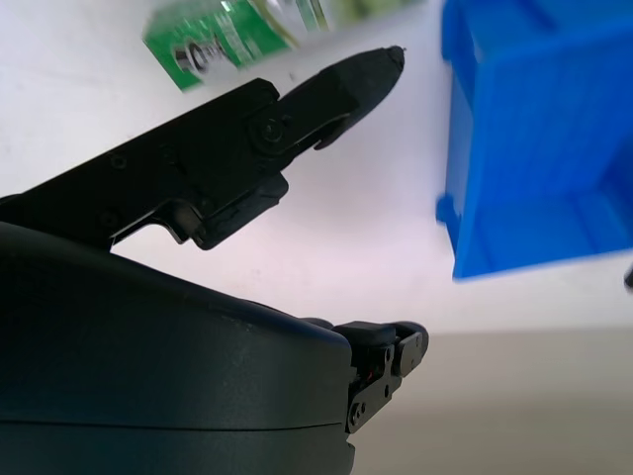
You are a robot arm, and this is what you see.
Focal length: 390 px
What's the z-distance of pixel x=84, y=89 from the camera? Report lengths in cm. 26.8 centimeters
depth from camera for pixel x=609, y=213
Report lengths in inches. 14.3 inches
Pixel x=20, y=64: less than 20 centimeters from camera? No
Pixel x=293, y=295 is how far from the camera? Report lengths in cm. 51.5 centimeters
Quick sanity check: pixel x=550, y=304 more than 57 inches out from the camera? No
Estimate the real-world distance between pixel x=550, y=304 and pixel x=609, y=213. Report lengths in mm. 261 millimeters
